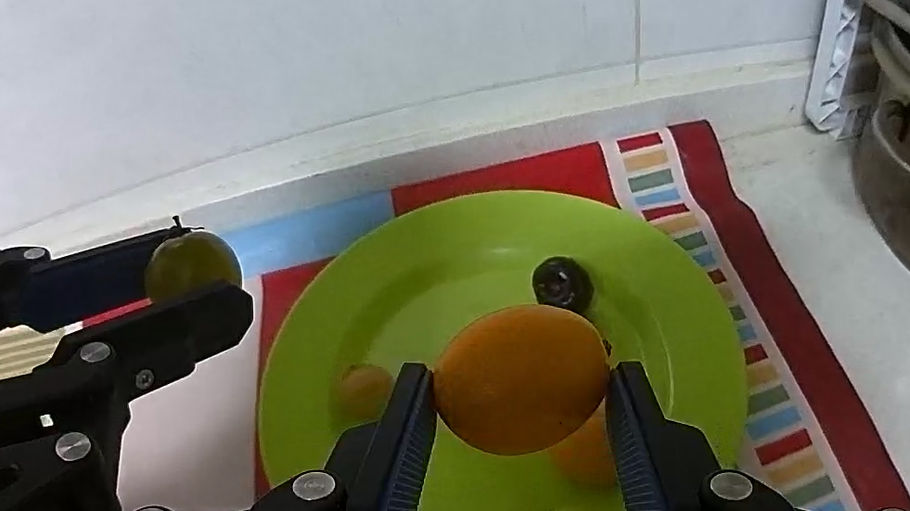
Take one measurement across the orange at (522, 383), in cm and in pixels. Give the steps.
True span: about 3.1 cm
Edge pixels: (497, 312), (546, 450)
Span in the image = sqrt((546 - 497)^2 + (450 - 312)^2) = 146 px
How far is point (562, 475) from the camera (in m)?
0.219
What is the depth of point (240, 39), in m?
0.268
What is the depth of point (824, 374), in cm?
24.1
